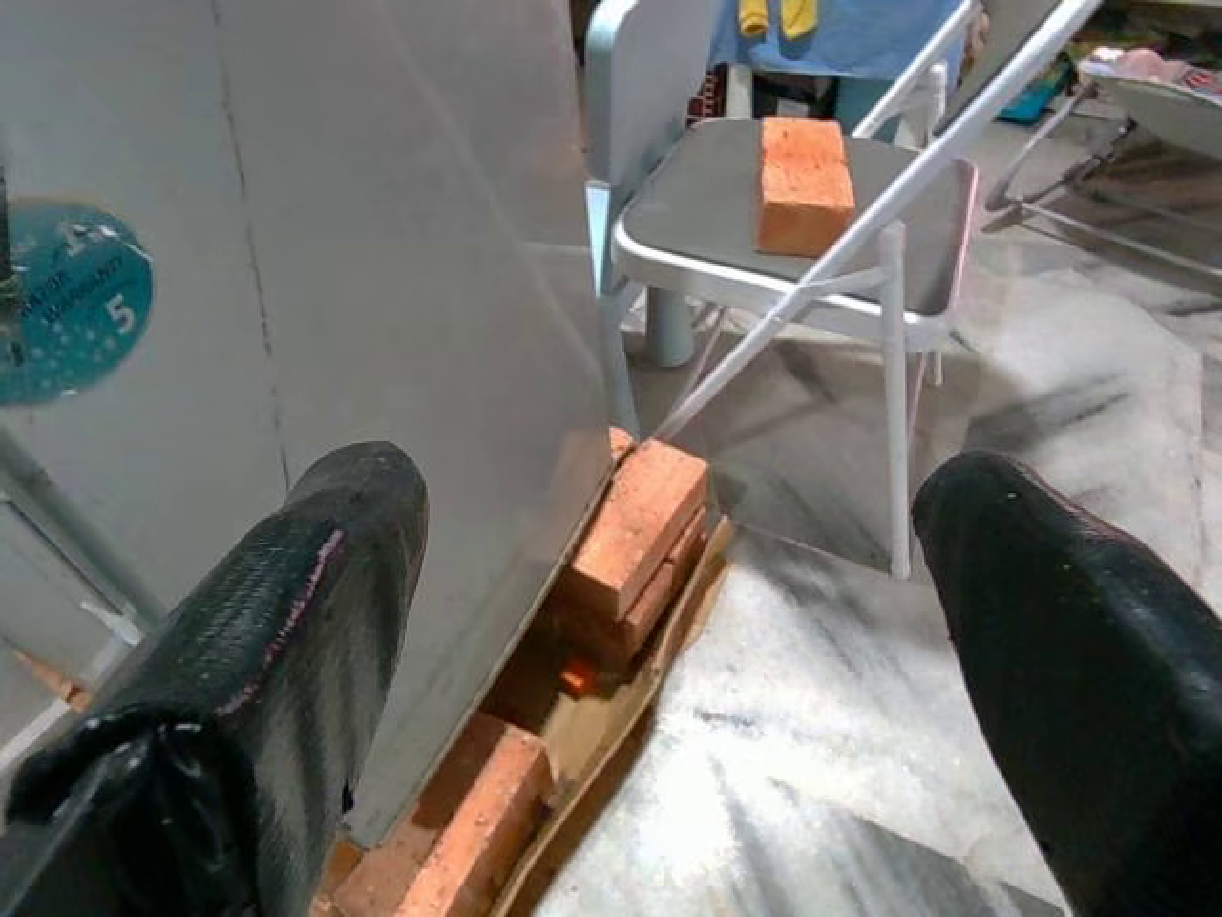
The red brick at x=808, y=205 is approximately 92 millimetres in width.
